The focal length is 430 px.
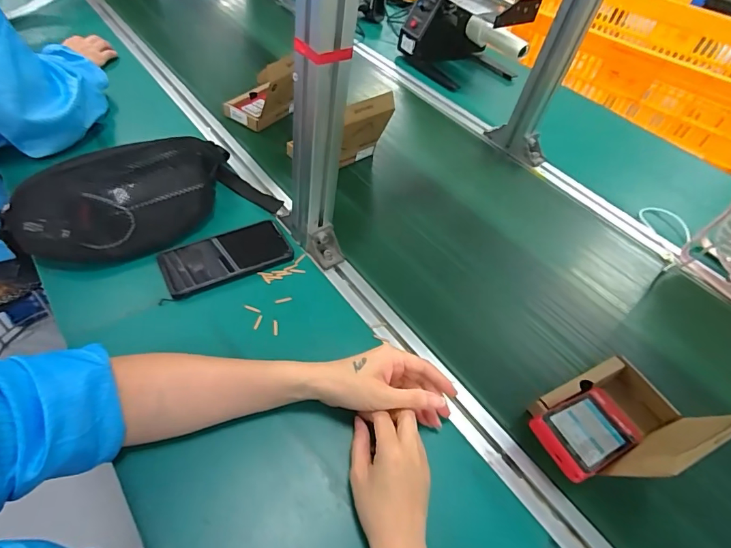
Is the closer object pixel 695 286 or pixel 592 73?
pixel 695 286

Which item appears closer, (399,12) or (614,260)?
(614,260)

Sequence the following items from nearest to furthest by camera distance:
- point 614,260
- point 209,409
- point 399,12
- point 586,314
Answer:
1. point 209,409
2. point 586,314
3. point 614,260
4. point 399,12

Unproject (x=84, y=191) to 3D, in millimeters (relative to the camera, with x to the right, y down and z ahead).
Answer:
(-344, -101, 493)

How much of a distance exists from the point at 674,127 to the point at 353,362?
45.13 inches

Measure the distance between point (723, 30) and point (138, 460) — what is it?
1912mm

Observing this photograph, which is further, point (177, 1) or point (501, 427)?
point (177, 1)

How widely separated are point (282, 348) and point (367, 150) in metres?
0.411

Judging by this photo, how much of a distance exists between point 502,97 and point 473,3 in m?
0.203

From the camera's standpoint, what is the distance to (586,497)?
0.441 m

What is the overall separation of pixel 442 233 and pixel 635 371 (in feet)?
0.998

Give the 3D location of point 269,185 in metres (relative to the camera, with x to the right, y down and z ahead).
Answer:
(-0.155, -0.141, 0.669)

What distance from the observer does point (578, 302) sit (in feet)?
2.059

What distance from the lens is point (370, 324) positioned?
52.3 cm

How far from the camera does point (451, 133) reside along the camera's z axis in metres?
0.855

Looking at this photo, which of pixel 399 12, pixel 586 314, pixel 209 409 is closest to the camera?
pixel 209 409

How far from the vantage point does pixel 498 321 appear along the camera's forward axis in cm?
58.3

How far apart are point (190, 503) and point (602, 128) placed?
1083 millimetres

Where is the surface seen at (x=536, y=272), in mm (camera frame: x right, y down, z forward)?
(249, -1, 658)

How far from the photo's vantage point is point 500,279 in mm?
639

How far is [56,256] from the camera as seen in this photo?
1.633 ft

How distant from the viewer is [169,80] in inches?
33.17

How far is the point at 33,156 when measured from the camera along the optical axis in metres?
0.616
